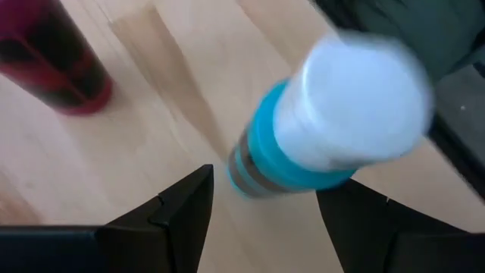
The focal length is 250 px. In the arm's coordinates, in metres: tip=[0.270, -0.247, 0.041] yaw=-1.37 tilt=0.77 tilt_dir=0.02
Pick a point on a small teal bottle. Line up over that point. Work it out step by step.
Small teal bottle: pixel (261, 162)
Where the gripper would land: (266, 181)
Gap right in the picture: about -0.012 m
Gap up in the picture: about -0.005 m (measured in the arm's xy plane; from this camera angle, the point appears above the landing spot)
Picture right, in the arm's axes = (cos(yaw), sin(yaw)) = (cos(-1.37), sin(-1.37)) = (0.199, -0.980)
Picture up, in the arm's axes = (-sin(yaw), cos(yaw)) = (0.980, 0.199)
Move = gap right * picture right + gap up * picture up = -0.012 * (0.199, -0.980) + (-0.005) * (0.980, 0.199) = (-0.007, 0.011) m
New position = tip + move = (0.270, -0.247) + (-0.007, 0.011) = (0.263, -0.236) m
Length of the move = sqrt((-0.007)^2 + 0.011^2) = 0.013 m
Lined up before moving (within 0.02 m)? 0.013 < 0.02, so yes
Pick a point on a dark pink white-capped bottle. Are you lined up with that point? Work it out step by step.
Dark pink white-capped bottle: pixel (53, 64)
Where the gripper would land: (266, 181)
Gap right in the picture: about -0.088 m
Gap up in the picture: about 0.037 m
Picture right, in the arm's axes = (cos(yaw), sin(yaw)) = (cos(-1.37), sin(-1.37)) = (0.199, -0.980)
Picture up, in the arm's axes = (-sin(yaw), cos(yaw)) = (0.980, 0.199)
Move = gap right * picture right + gap up * picture up = -0.088 * (0.199, -0.980) + 0.037 * (0.980, 0.199) = (0.019, 0.094) m
New position = tip + move = (0.270, -0.247) + (0.019, 0.094) = (0.289, -0.153) m
Length of the move = sqrt(0.019^2 + 0.094^2) = 0.096 m
Lined up (within 0.02 m)? 0.096 >= 0.02, so no
